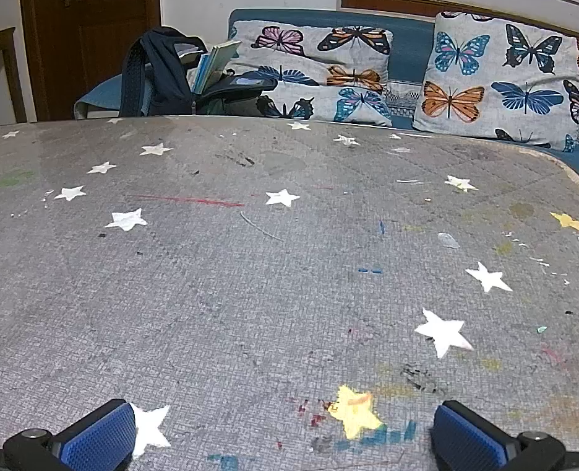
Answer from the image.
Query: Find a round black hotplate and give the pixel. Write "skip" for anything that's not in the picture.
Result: skip
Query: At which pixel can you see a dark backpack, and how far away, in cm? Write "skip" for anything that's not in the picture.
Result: x=154, y=72, 111.6 centimeters
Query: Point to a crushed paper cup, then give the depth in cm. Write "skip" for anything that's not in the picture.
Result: skip
